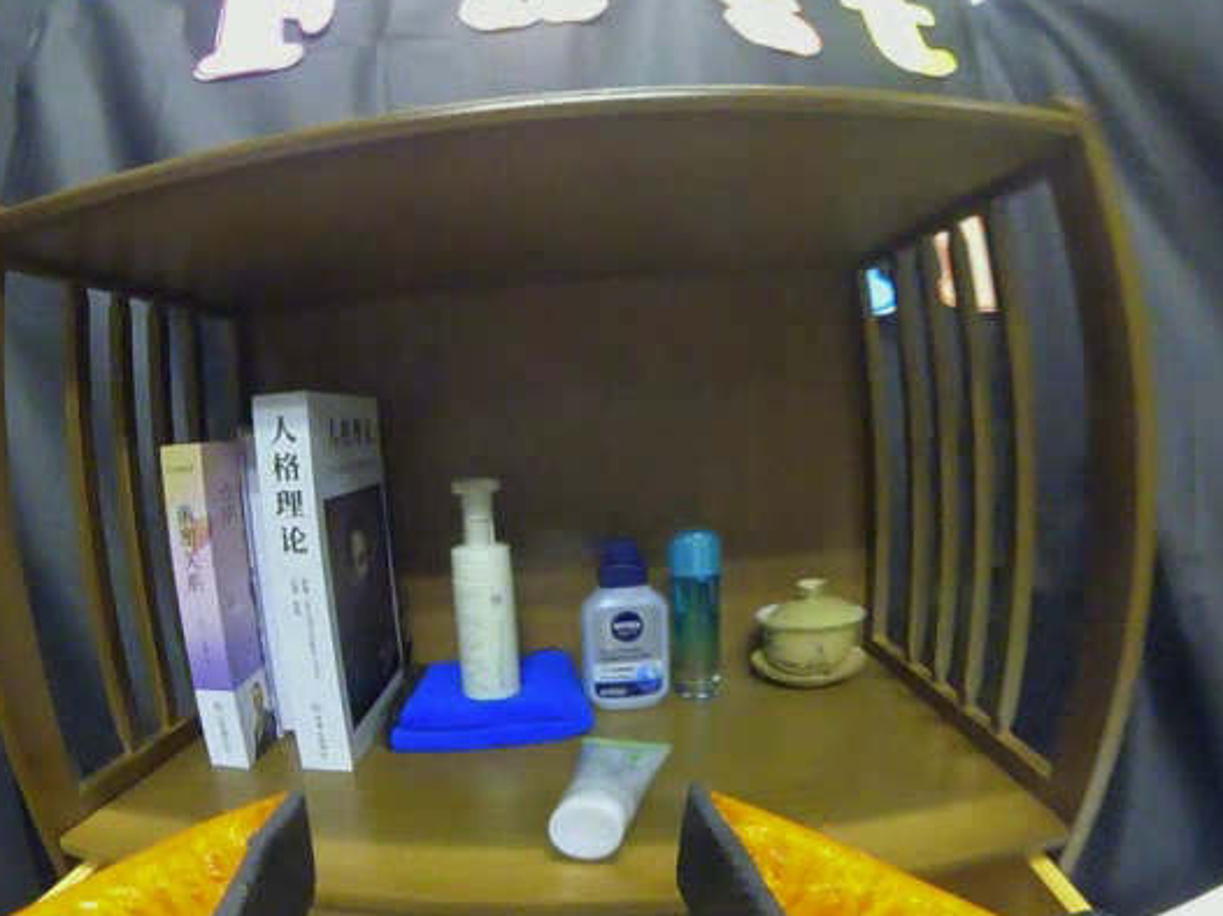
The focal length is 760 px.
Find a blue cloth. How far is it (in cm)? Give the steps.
Location: (545, 714)
Opposite edges: (398, 713), (582, 690)
Apparent span = √((582 - 398)² + (713 - 690)²) = 185 px
Real span ≈ 12.7 cm
Depth = focal length × real span / apparent span = 760 × 12.7 / 185 = 52.2 cm
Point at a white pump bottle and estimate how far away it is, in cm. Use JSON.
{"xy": [482, 559], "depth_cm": 53.7}
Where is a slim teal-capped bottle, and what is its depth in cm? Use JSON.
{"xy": [689, 559], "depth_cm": 51.2}
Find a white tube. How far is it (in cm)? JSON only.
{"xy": [617, 768], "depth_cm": 39.4}
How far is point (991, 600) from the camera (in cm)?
40.6
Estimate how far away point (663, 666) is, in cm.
52.0
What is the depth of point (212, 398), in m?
0.586
